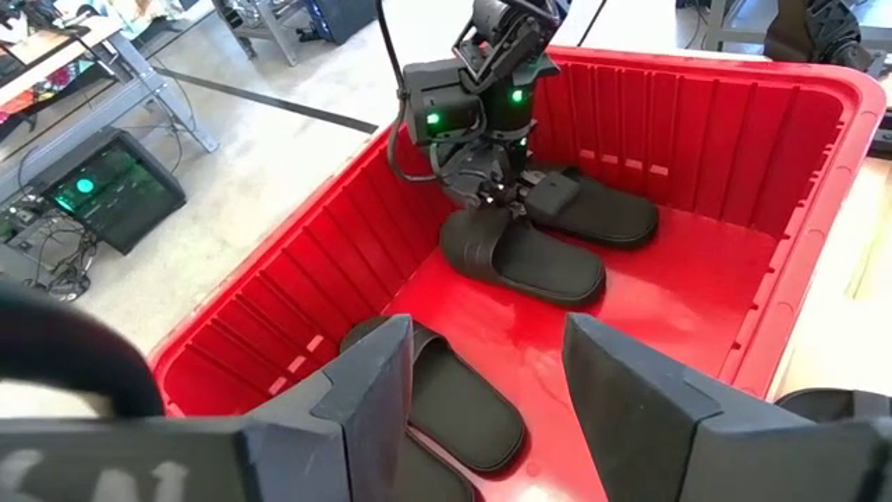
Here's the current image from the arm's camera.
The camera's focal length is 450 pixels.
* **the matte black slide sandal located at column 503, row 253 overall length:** 22.7 cm
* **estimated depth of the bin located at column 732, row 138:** 46.0 cm
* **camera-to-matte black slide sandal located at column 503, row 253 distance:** 59.0 cm
